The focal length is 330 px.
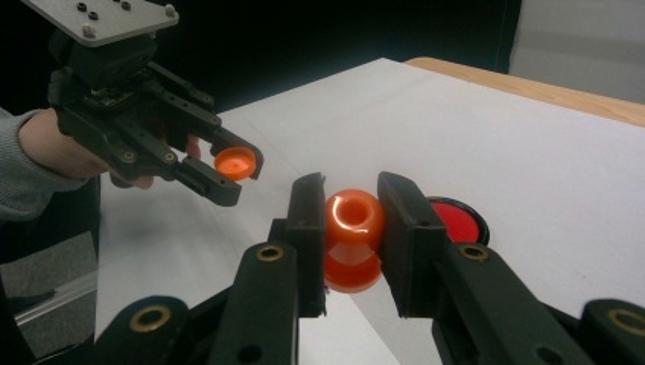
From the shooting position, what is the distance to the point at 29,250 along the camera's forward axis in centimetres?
116.4

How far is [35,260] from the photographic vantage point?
1.258 meters

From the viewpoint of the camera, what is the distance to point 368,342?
194 millimetres

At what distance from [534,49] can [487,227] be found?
1.595 meters

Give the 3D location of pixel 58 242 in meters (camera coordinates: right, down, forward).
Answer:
(-0.969, 0.223, 1.207)

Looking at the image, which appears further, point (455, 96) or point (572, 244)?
point (455, 96)

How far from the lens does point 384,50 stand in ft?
2.968

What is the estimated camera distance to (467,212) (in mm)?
249

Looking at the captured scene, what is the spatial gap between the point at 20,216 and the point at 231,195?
0.619 feet

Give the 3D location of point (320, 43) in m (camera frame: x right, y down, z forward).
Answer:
(-0.004, -0.330, 0.786)

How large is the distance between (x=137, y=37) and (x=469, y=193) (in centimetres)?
27.0

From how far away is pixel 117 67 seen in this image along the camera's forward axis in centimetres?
19.2

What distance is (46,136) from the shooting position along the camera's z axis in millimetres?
222

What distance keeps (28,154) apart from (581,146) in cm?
45.9

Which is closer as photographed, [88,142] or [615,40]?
[88,142]

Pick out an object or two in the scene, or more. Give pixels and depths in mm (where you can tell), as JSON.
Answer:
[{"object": "small orange bottle", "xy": [353, 241]}, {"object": "cap", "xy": [235, 161], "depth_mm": 217}]

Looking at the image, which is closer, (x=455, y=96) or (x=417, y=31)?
(x=455, y=96)

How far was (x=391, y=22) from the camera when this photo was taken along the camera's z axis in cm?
87.4
